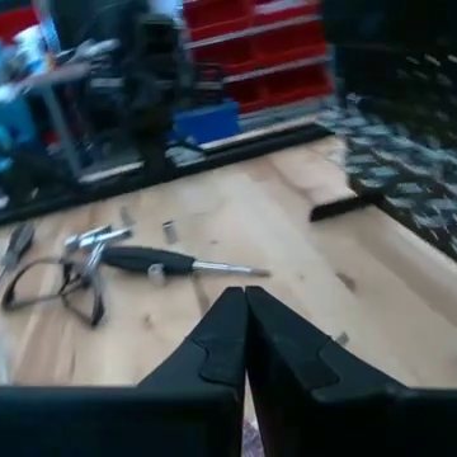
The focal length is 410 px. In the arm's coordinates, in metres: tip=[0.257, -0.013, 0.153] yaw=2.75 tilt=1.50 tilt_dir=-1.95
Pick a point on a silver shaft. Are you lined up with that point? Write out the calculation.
Silver shaft: at (201, 265)
Spot straight below the gripper: below the picture
Offset right in the picture ≈ -0.057 m
Offset up in the picture ≈ 0.292 m
Picture right, in the arm's axes = (cos(yaw), sin(yaw)) = (cos(2.75), sin(2.75)) = (-0.924, 0.382)
Picture up, in the arm's axes = (-sin(yaw), cos(yaw)) = (-0.382, -0.924)
Move = offset right × picture right + offset up × picture up = -0.057 × (-0.924, 0.382) + 0.292 × (-0.382, -0.924) = (-0.059, -0.292) m
New position = tip + move = (0.257, -0.013) + (-0.059, -0.292) = (0.198, -0.305) m
Distance to move = √((-0.059)² + (-0.292)²) = 0.298 m
Lined up (within 0.02 m)? 0.298 ≥ 0.02, so no
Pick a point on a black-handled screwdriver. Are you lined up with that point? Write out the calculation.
Black-handled screwdriver: at (131, 259)
Spot straight below the gripper: below the picture
Offset right in the picture ≈ -0.133 m
Offset up in the picture ≈ 0.313 m
Picture right, in the arm's axes = (cos(yaw), sin(yaw)) = (cos(2.75), sin(2.75)) = (-0.924, 0.382)
Picture up, in the arm's axes = (-sin(yaw), cos(yaw)) = (-0.382, -0.924)
Move = offset right × picture right + offset up × picture up = -0.133 × (-0.924, 0.382) + 0.313 × (-0.382, -0.924) = (0.003, -0.340) m
New position = tip + move = (0.257, -0.013) + (0.003, -0.340) = (0.260, -0.353) m
Distance to move = √(0.003² + (-0.340)²) = 0.340 m
Lined up (within 0.02 m)? 0.340 ≥ 0.02, so no
